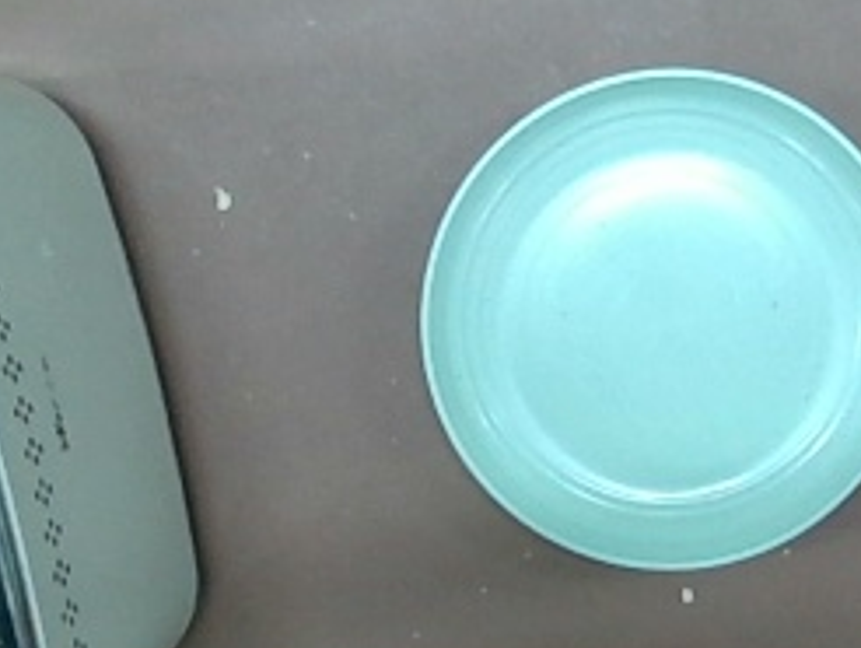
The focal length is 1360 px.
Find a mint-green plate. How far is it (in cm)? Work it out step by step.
Position in the image: (670, 309)
Edge pixels: (670, 71), (670, 569)
Span in pixels = 569 − 71 = 498 px
Real span ≈ 19.8 cm
Distance from the camera = focal length × real span / span in pixels = 1360 × 19.8 / 498 = 54.1 cm
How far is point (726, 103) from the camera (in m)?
0.527
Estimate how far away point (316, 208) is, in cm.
55.3
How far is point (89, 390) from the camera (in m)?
0.473
